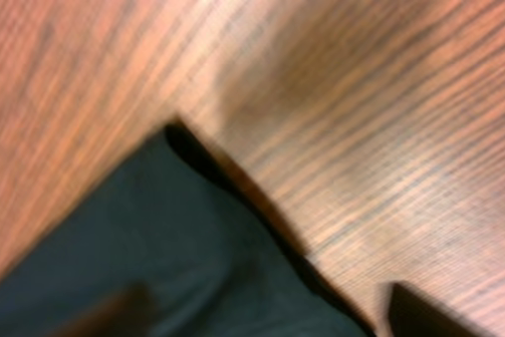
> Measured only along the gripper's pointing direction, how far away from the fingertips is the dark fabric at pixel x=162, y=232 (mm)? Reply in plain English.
Close to 104 millimeters.
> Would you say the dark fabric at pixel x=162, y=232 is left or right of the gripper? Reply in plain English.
From what I can see, left.
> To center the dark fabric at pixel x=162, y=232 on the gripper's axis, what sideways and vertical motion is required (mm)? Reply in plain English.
Move 69 millimeters to the left and 49 millimeters down.
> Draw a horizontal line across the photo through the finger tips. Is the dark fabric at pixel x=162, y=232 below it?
No.
